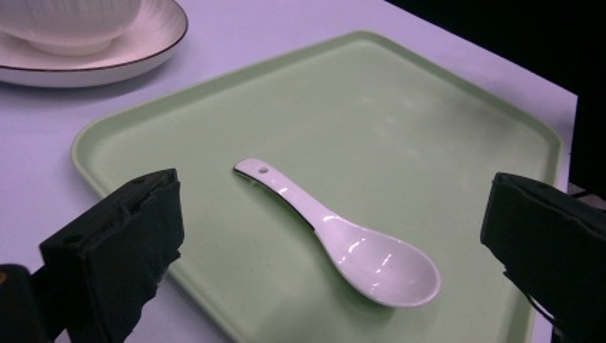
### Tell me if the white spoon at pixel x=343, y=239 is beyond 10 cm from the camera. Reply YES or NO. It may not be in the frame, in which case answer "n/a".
YES

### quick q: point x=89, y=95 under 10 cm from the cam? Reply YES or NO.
NO

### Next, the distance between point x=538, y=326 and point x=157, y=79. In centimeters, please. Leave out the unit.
31.4

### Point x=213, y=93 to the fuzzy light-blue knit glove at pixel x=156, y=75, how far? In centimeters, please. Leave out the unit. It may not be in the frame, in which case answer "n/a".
n/a

